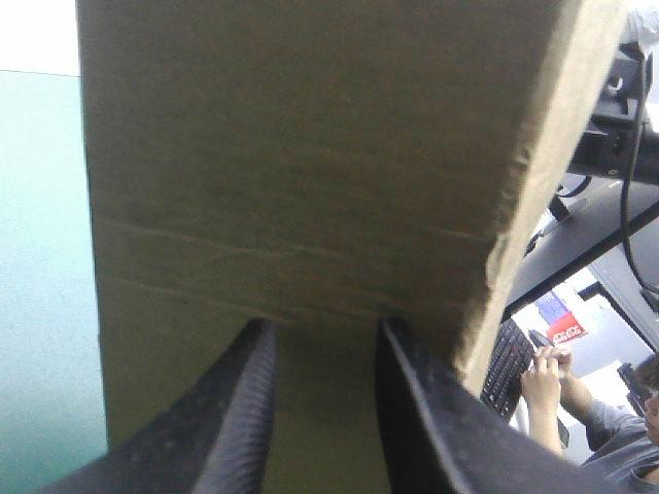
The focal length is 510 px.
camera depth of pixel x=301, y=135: 11.3 cm
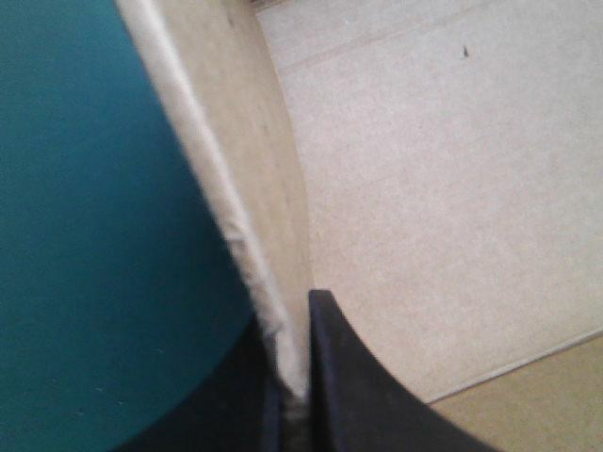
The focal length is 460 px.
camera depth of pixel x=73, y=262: 18.6 cm
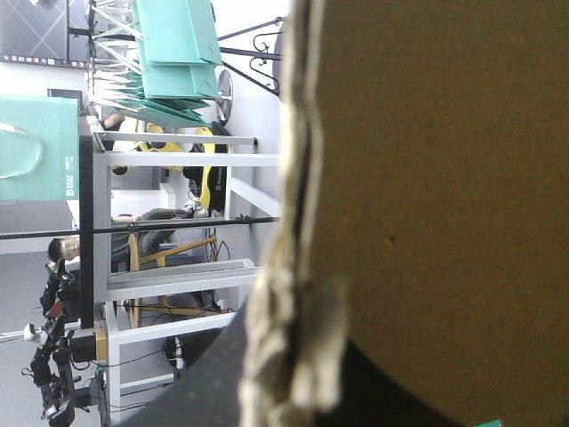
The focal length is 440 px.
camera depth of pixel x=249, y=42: 276.2 cm
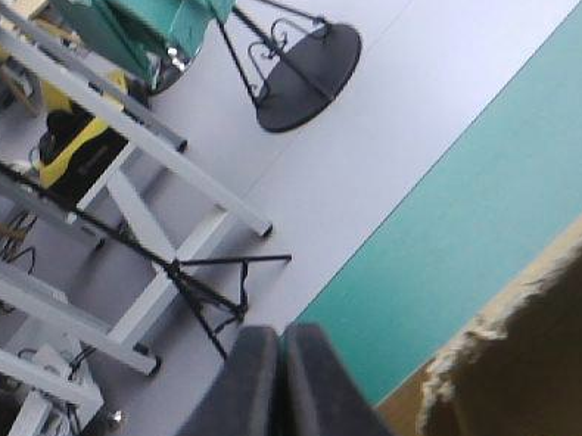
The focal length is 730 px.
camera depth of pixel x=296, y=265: 207.2 cm
